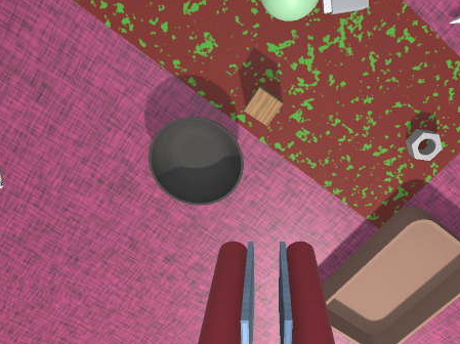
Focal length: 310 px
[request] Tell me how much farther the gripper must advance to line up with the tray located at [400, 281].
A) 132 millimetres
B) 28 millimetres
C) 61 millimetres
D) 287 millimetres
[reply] D
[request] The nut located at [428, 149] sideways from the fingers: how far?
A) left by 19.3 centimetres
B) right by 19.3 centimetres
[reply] B
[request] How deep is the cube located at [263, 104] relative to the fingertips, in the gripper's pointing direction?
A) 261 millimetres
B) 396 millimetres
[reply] A
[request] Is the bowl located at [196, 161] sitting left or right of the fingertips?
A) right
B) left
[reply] B
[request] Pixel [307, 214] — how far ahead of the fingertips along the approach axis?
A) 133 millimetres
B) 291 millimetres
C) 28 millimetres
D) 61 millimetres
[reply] B
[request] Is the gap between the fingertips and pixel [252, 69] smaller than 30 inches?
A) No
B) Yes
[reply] B
